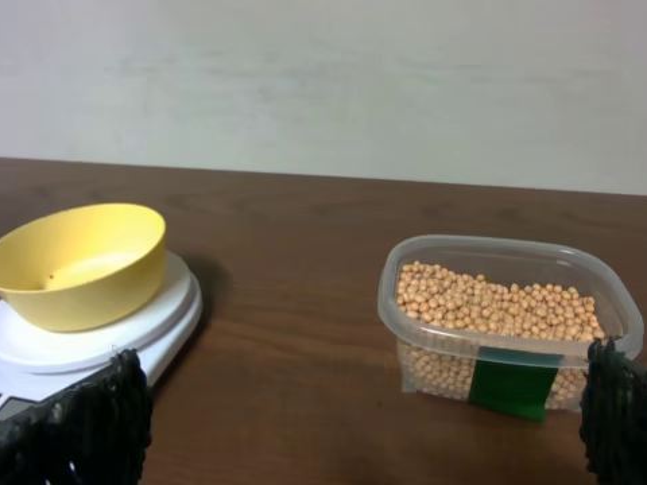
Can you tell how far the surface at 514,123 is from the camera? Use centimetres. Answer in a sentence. In this image, the depth of the surface at 514,123 is roughly 54.1 cm.
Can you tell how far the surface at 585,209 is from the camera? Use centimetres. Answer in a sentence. In this image, the depth of the surface at 585,209 is roughly 50.1 cm.
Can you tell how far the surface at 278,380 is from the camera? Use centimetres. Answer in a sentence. In this image, the depth of the surface at 278,380 is roughly 31.6 cm.
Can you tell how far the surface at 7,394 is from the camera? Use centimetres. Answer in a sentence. In this image, the depth of the surface at 7,394 is roughly 29.4 cm.
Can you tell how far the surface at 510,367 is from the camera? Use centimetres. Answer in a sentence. In this image, the depth of the surface at 510,367 is roughly 24.4 cm.
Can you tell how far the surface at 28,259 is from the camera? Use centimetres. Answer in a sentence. In this image, the depth of the surface at 28,259 is roughly 34.7 cm.
